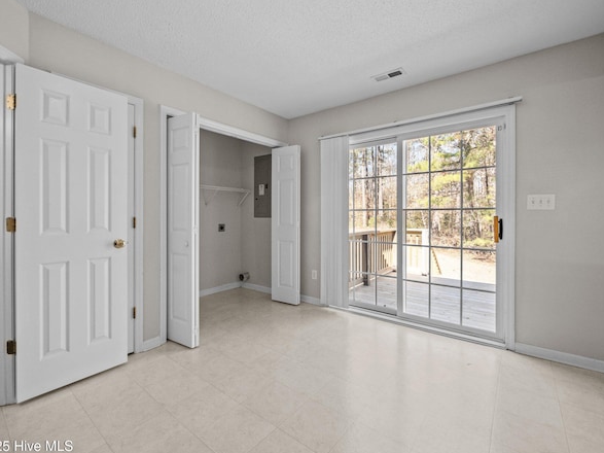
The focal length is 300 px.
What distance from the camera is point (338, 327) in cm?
319

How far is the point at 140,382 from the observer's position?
6.95ft

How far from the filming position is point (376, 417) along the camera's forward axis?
179 cm

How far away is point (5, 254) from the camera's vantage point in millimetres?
1816

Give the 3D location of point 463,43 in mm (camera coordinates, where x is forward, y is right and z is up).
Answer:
(2400, 1292, 1465)

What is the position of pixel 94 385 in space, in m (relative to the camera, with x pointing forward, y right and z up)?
(2.07, -1.44, -1.10)

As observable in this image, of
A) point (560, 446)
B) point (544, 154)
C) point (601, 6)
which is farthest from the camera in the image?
point (544, 154)

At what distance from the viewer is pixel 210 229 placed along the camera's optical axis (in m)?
4.58

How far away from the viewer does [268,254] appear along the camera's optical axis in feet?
15.4

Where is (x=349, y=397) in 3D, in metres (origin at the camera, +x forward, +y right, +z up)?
(1.97, 0.31, -1.11)

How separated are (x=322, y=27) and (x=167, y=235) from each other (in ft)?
7.22

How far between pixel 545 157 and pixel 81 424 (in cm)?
375

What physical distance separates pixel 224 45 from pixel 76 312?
231 cm

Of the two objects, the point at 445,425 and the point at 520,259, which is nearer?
the point at 445,425

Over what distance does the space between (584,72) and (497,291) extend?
1.89 metres

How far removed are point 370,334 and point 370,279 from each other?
85 cm

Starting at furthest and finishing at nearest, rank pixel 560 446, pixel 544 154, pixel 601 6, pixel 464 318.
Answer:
pixel 464 318
pixel 544 154
pixel 601 6
pixel 560 446

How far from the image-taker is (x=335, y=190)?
3.77 metres

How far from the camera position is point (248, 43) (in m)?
2.39

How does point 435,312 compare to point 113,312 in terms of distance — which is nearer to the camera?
point 113,312

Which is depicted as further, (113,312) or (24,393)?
(113,312)

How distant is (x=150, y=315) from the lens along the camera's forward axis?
2678mm

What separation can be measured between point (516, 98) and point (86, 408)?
154 inches
